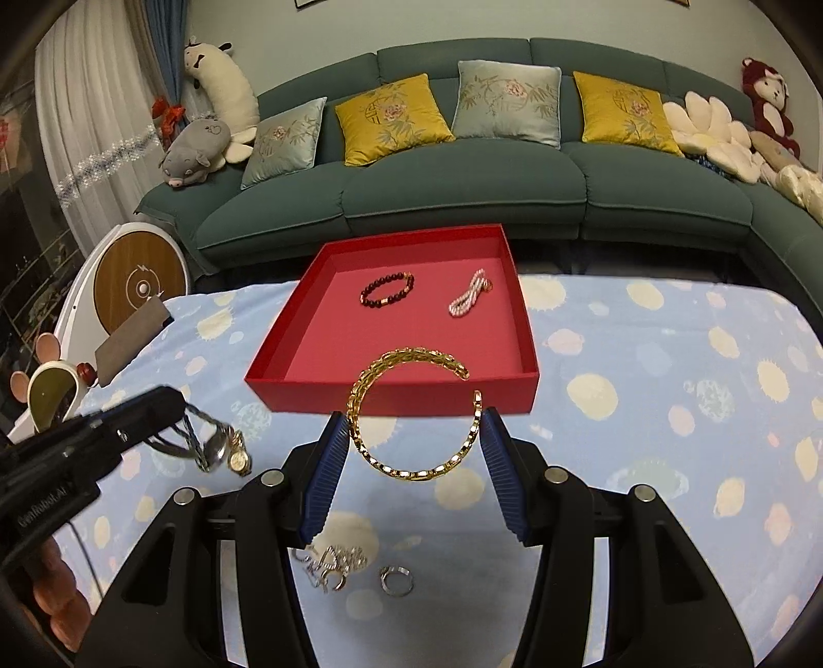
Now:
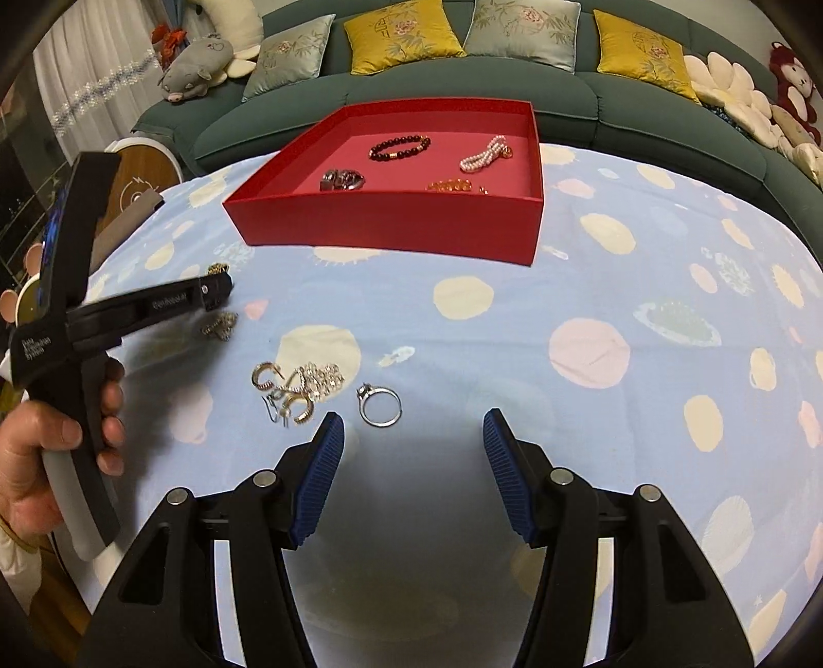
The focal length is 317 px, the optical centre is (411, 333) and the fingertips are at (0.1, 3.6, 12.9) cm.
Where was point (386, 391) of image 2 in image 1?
[401, 570]
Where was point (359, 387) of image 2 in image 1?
[381, 567]
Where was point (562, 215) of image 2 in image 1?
[552, 382]
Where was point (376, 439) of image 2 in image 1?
[394, 601]
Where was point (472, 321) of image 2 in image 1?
[468, 511]
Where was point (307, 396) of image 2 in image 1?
[339, 571]
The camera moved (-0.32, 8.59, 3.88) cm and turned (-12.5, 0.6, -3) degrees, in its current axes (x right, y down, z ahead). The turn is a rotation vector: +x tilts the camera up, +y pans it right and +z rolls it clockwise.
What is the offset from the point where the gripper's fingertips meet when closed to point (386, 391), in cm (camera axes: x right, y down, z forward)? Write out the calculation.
Match in image 1: (401, 570)
Lens distortion: too large to triangulate
Depth ≈ 15.5 cm
Right of the camera = (x - centre x) * depth / focal length = (386 - 411) * 15.5 / 317 = -1.2 cm
Down from the camera = (y - centre y) * depth / focal length = (391 - 333) * 15.5 / 317 = 2.8 cm
Offset = (right, down, depth) - fingertips = (-1.2, 2.8, 15.5) - (0.1, 3.6, 12.9) = (-1.3, -0.8, 2.6) cm
If I closed now, would that point be between the fingertips? no
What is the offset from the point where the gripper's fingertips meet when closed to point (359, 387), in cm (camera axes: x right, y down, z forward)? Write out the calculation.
Match in image 1: (381, 567)
Lens distortion: too large to triangulate
Depth ≈ 15.8 cm
Right of the camera = (x - centre x) * depth / focal length = (359 - 411) * 15.8 / 317 = -2.6 cm
Down from the camera = (y - centre y) * depth / focal length = (387 - 333) * 15.8 / 317 = 2.7 cm
Offset = (right, down, depth) - fingertips = (-2.6, 2.7, 15.8) - (0.1, 3.6, 12.9) = (-2.7, -0.9, 2.9) cm
If I closed now, would that point be between the fingertips? no
